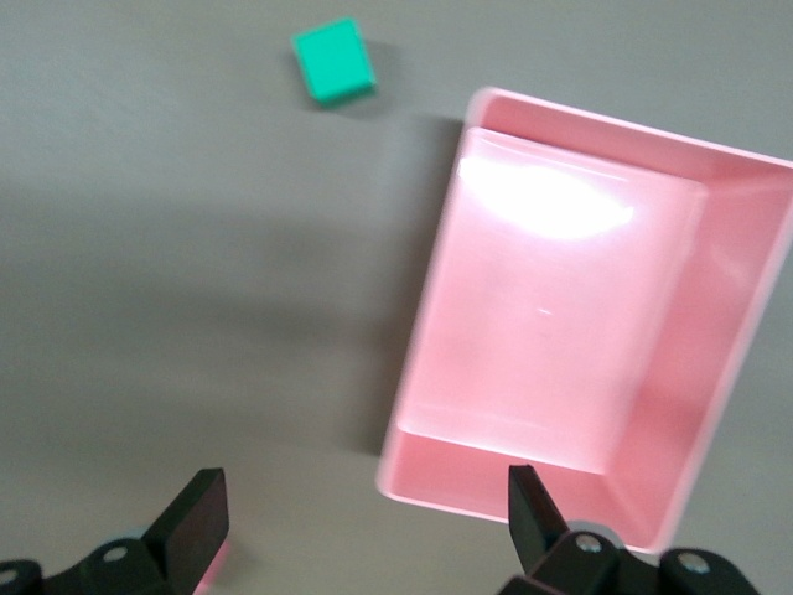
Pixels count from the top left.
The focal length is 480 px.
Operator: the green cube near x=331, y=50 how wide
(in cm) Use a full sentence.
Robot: To fit around the green cube near x=331, y=50, the fingers should spread 5.2 cm.
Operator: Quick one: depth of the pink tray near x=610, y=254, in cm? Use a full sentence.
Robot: Seen from the camera, the pink tray near x=610, y=254 lies at a depth of 44.3 cm.
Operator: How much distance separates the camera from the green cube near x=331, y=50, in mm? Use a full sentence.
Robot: The green cube near x=331, y=50 lies at roughly 366 mm from the camera.
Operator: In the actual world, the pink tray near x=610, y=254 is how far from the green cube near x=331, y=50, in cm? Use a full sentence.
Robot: The distance of the pink tray near x=610, y=254 from the green cube near x=331, y=50 is about 30.0 cm.
